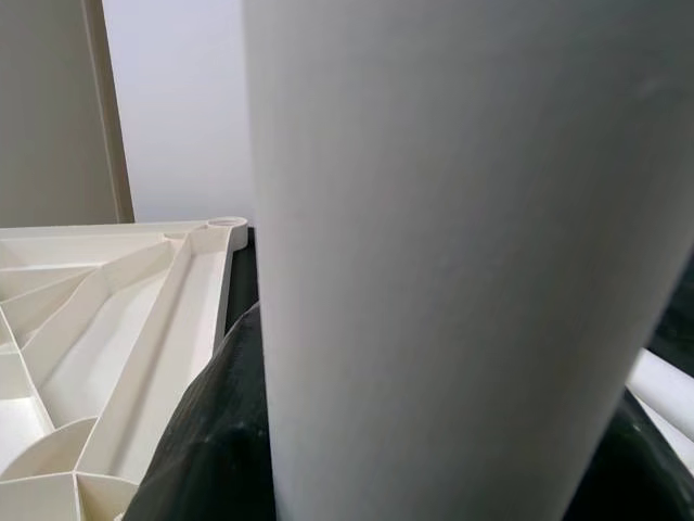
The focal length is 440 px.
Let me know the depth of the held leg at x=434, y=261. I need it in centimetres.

4.6

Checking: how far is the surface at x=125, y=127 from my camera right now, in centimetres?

64.0

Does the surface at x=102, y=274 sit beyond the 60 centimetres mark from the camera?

Nope

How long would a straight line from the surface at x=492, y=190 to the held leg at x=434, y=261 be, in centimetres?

0.9

